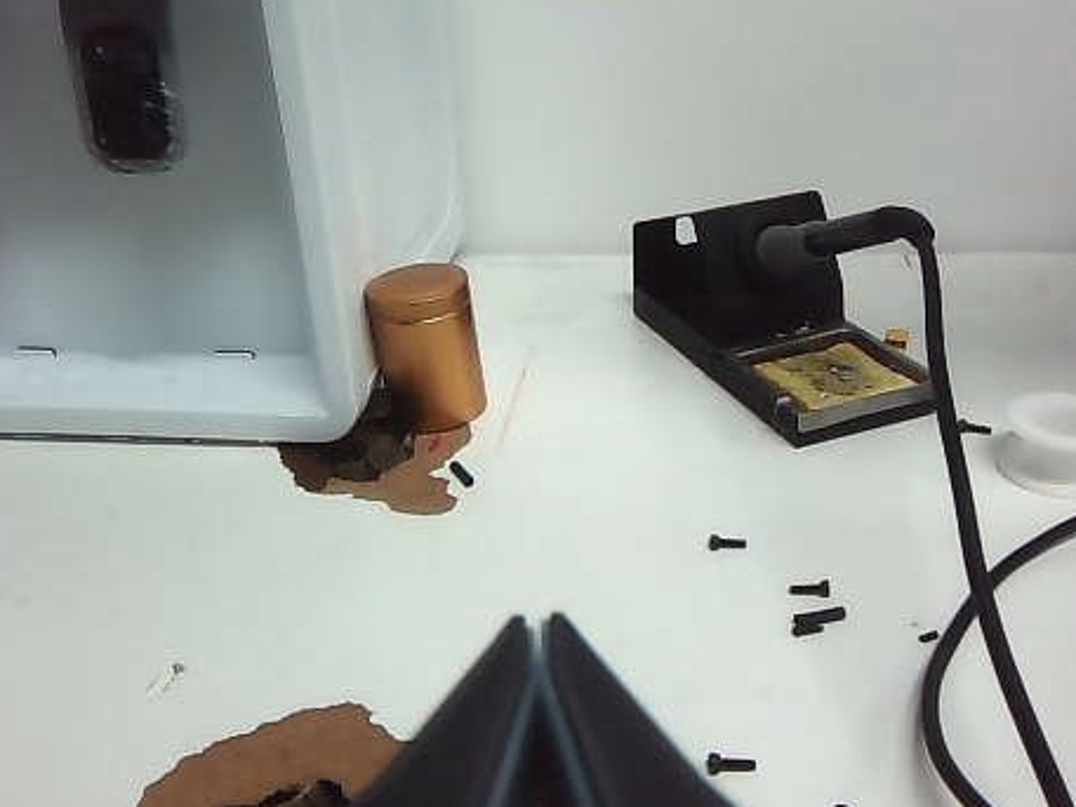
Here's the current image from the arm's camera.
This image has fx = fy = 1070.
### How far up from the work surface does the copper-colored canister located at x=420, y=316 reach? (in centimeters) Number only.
6.8

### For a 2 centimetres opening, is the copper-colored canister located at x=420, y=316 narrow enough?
Nope.

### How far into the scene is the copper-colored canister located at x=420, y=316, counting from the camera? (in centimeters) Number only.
47.9

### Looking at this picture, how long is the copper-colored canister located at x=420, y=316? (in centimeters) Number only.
8.0

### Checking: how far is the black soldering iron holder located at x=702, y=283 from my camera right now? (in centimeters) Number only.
54.1

